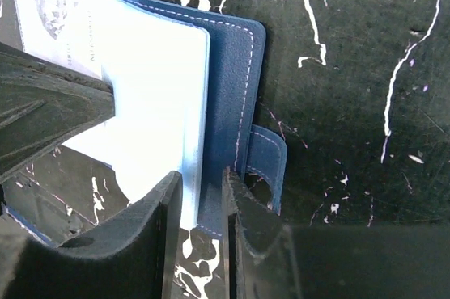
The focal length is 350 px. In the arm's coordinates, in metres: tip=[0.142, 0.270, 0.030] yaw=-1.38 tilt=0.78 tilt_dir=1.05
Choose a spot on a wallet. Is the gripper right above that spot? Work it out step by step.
Wallet: pixel (244, 147)
Going straight down, the gripper lands at: (218, 166)
Gap right in the picture ≈ 0.014 m
Gap up in the picture ≈ 0.013 m
Picture right, in the arm's axes = (cos(yaw), sin(yaw)) = (cos(-1.38), sin(-1.38)) = (0.190, -0.982)
Picture up, in the arm's axes = (-sin(yaw), cos(yaw)) = (0.982, 0.190)
Move = gap right · picture right + gap up · picture up = 0.014 · (0.190, -0.982) + 0.013 · (0.982, 0.190) = (0.015, -0.011) m
Target = tip + move = (0.142, 0.270) + (0.015, -0.011) = (0.157, 0.259) m
Distance to move = √(0.015² + (-0.011)²) = 0.019 m
Lined up (within 0.02 m)? 0.019 < 0.02, so yes
